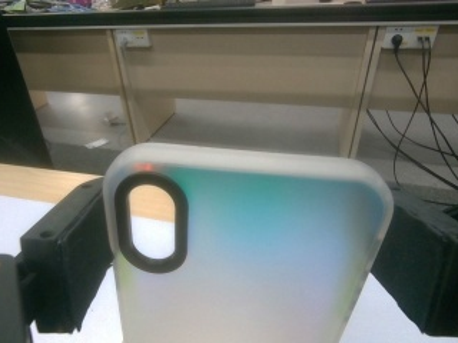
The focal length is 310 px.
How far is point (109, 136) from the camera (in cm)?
202.9
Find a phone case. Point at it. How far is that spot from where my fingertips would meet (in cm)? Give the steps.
Where the fingertips would meet: at (230, 190), depth ≈ 11.2 cm
Phone case: at (282, 215), depth ≈ 7.5 cm
Forward = object depth − fingertip depth = 7.5 − 11.2 = -3.7 cm
Right of the fingertips ≈ 1.0 cm
Down from the fingertips ≈ 0.4 cm
Total distance = √(forward² + right² + down²) = √((-3.7)² + 1.0² + 0.4²) = 3.9 cm
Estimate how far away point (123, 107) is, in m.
1.735
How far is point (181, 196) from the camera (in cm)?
7.5
